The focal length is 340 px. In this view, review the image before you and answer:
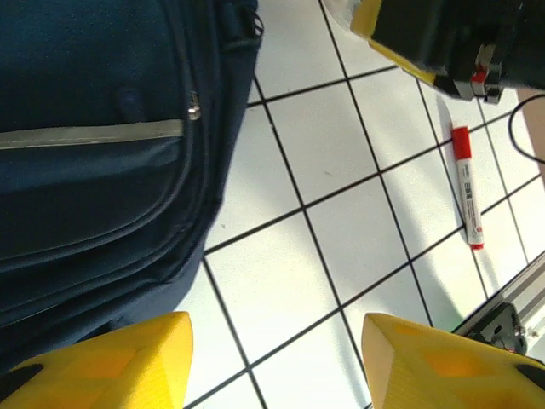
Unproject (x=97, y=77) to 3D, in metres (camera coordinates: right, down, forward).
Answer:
(-0.090, -0.067, 0.174)

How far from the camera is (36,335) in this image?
0.528 feet

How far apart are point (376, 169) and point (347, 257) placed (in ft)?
0.316

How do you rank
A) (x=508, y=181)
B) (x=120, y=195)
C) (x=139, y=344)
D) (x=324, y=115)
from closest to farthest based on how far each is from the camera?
(x=139, y=344) < (x=120, y=195) < (x=324, y=115) < (x=508, y=181)

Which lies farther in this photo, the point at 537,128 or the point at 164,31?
the point at 537,128

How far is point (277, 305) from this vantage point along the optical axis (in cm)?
28.6

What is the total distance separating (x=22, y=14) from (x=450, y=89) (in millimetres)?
258

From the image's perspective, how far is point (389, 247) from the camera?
34.6 centimetres

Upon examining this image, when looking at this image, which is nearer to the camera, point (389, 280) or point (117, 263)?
point (117, 263)

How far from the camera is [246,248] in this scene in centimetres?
27.8

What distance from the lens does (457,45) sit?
18.6cm

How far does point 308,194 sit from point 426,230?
15.6cm

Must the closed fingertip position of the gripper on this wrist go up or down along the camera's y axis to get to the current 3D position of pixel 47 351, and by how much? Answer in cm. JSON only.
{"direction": "down", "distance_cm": 3.6}

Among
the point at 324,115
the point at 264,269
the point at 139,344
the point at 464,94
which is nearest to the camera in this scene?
the point at 139,344

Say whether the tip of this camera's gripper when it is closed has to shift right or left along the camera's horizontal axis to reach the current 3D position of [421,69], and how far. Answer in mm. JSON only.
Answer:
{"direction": "right", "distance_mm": 88}

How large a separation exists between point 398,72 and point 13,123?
35.5 cm

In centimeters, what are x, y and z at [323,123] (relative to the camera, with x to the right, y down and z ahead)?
(5.0, -7.9, 32.0)

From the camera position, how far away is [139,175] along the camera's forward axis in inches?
6.91

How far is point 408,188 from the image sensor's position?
363mm

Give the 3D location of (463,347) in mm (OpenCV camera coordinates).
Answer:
(41, 30, 71)

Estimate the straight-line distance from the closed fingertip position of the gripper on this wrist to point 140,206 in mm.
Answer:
110

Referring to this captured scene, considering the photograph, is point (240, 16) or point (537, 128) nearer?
point (240, 16)

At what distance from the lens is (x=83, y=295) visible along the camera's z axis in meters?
0.169

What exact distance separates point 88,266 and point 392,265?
11.12 inches

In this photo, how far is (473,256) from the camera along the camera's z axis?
40.5 centimetres

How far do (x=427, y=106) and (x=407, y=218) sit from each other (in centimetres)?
13.7

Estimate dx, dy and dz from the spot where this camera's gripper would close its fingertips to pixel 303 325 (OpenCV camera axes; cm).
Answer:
(2.7, 7.1, 20.2)
